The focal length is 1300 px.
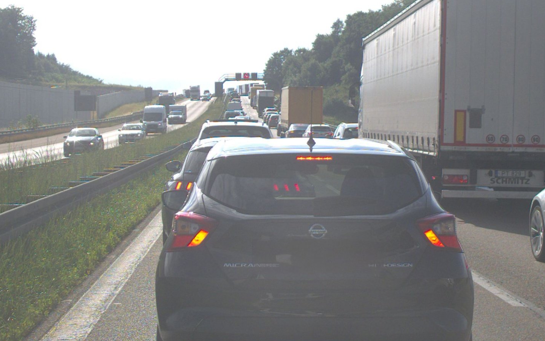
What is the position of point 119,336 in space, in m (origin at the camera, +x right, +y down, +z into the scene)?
(-1.14, 1.23, 9.70)

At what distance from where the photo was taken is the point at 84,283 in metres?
12.6

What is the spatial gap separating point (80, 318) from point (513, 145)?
12971mm

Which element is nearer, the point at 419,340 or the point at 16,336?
the point at 419,340

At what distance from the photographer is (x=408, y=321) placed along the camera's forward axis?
22.0 feet

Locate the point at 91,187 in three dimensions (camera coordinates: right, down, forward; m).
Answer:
(-2.71, 0.26, 19.43)

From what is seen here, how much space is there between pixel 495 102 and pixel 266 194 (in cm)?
1582

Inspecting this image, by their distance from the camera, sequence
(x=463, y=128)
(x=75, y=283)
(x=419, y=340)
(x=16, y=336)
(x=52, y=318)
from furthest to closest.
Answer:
1. (x=463, y=128)
2. (x=75, y=283)
3. (x=52, y=318)
4. (x=16, y=336)
5. (x=419, y=340)

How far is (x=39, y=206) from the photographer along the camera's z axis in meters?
13.9

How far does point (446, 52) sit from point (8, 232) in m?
12.2

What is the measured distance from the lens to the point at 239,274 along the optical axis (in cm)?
676

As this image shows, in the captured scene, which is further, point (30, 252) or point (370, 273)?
point (30, 252)

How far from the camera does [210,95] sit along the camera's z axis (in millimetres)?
6895

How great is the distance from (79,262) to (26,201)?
0.86 meters

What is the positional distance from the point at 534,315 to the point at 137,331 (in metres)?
3.38

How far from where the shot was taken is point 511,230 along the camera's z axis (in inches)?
787

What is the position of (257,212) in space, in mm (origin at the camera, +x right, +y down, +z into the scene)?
(-78, 216, 6744)

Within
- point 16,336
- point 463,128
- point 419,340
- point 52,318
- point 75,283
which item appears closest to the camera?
point 419,340

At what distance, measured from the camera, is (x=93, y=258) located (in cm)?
1431

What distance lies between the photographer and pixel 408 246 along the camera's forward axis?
6.74 metres

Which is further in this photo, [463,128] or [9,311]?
[463,128]

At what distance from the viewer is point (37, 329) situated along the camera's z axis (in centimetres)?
967

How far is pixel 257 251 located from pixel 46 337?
3289 millimetres
